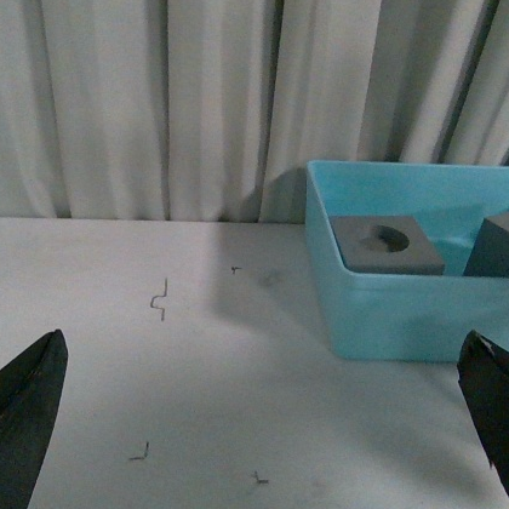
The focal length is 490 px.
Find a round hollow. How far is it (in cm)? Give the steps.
Location: (383, 239)
Edges: (365, 235), (409, 244)
Size in pixels = √((409 − 365)² + (244 − 235)²) = 45 px
True size ≈ 4.4 cm
Distance = focal length × true size ÷ size in pixels = 490 × 4.4 ÷ 45 = 47.9 cm
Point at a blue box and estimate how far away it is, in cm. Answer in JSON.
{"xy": [410, 318], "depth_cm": 40.6}
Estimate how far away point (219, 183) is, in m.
0.62
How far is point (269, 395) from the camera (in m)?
0.41
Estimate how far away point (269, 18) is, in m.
0.51
